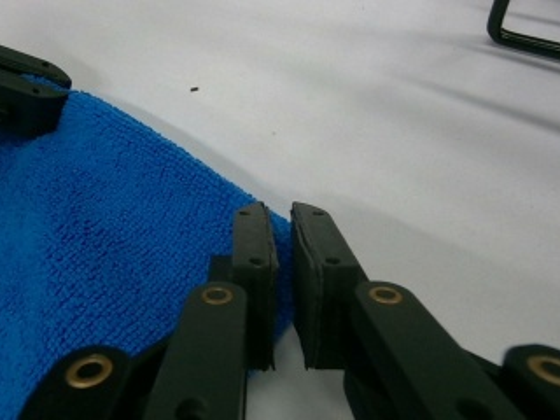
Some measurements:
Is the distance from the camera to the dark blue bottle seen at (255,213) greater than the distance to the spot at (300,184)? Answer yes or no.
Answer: Not found
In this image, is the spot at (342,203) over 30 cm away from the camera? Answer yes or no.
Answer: No
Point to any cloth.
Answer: (67,237)
